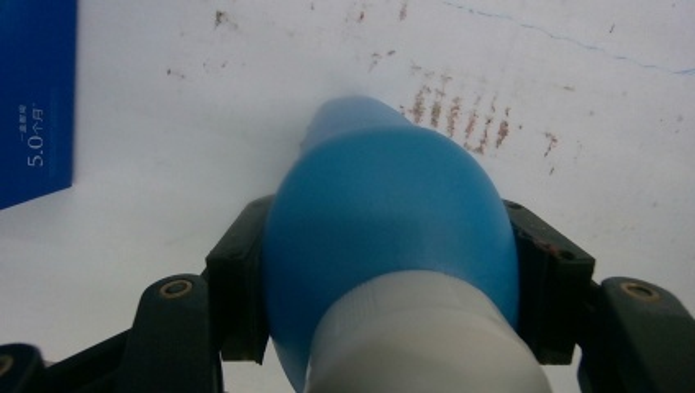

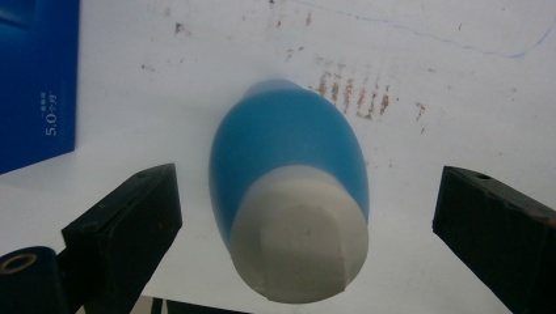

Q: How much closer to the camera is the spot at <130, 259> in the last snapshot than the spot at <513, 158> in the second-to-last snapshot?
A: 6.3 in
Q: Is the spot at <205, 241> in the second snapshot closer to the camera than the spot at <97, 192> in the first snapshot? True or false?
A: False
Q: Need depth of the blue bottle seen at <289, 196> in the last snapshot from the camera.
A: 2.3 in
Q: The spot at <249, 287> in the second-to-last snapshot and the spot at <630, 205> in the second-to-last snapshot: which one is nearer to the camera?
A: The spot at <249, 287> in the second-to-last snapshot
